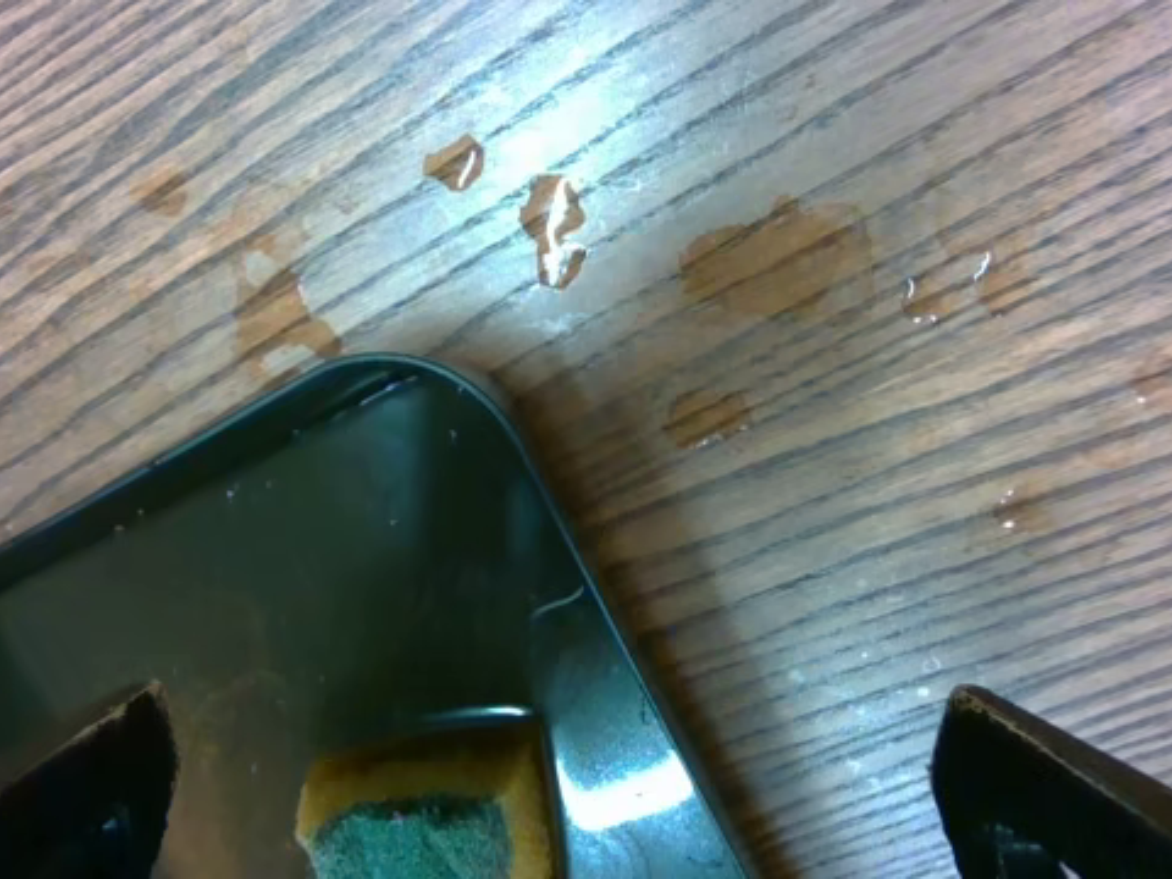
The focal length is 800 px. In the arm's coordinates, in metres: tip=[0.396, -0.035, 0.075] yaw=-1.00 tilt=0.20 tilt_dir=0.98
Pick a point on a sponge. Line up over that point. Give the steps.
Sponge: pixel (426, 806)
Spot straight below the gripper: (584, 506)
Offset right in the picture ≈ -0.030 m
Offset up in the picture ≈ -0.056 m
Picture right, in the arm's axes = (cos(yaw), sin(yaw)) = (cos(-1.00), sin(-1.00)) = (0.540, -0.841)
Picture up, in the arm's axes = (-sin(yaw), cos(yaw)) = (0.841, 0.540)
Move = offset right × picture right + offset up × picture up = -0.030 × (0.540, -0.841) + (-0.056) × (0.841, 0.540) = (-0.063, -0.005) m
New position = tip + move = (0.396, -0.035) + (-0.063, -0.005) = (0.333, -0.040) m
Distance to move = √((-0.063)² + (-0.005)²) = 0.063 m
Lined up to begin with (within 0.02 m)? 0.063 ≥ 0.02, so no
